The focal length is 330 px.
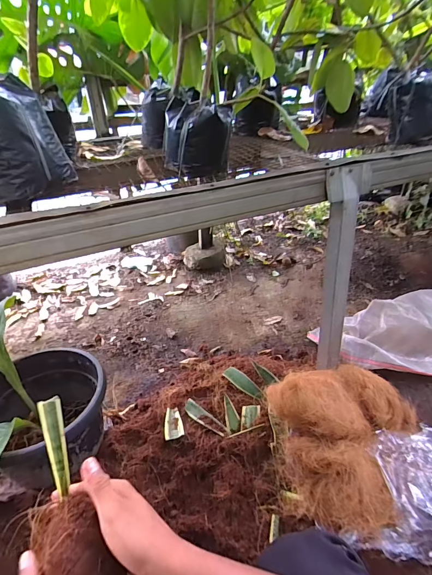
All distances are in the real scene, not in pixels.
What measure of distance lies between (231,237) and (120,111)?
85.9 cm

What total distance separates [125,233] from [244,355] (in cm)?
75.5

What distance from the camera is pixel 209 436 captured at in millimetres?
924

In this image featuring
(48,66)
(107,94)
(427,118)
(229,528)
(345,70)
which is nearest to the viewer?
(229,528)

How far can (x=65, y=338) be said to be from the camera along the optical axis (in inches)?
54.71

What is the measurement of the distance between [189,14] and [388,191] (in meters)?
1.950

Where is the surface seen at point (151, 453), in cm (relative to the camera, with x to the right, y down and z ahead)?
(-17.3, 44.7, 89.4)

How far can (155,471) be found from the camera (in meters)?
0.862

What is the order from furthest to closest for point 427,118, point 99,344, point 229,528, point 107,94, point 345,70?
point 107,94, point 99,344, point 345,70, point 427,118, point 229,528

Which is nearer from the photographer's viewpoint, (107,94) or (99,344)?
(99,344)

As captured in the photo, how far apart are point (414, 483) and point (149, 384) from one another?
79.9cm

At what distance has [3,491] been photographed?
2.788ft

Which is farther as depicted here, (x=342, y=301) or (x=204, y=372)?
(x=204, y=372)

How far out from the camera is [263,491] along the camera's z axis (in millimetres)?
784

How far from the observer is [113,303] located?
1591 mm

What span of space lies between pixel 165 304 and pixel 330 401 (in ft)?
3.111

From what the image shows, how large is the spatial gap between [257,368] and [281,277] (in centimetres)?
73.7

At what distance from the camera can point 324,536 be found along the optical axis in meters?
0.419

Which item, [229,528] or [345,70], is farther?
[345,70]

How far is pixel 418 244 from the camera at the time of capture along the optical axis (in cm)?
199.1

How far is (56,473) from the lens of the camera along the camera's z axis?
0.373 meters

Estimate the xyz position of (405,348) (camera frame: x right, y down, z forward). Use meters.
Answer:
(0.686, 0.223, 1.209)

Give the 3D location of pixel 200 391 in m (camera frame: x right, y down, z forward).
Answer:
(-0.049, 0.328, 1.051)
